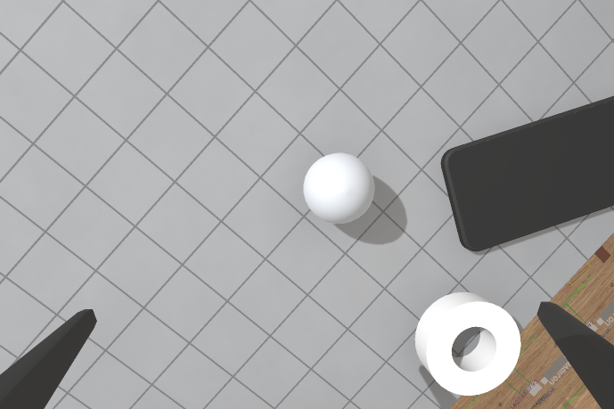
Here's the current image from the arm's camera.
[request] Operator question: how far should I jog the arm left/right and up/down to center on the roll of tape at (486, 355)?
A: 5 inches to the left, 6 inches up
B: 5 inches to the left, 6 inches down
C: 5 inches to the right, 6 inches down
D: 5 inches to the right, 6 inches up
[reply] C
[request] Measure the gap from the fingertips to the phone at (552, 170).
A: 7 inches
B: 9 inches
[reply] B
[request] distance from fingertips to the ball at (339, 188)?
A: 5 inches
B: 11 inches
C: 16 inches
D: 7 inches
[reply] A
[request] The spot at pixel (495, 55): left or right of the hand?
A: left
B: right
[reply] B
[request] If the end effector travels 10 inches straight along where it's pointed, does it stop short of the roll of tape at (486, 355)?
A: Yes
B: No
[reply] B
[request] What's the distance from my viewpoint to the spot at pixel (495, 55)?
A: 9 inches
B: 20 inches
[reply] A
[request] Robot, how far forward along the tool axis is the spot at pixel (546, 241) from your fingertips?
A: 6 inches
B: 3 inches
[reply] A
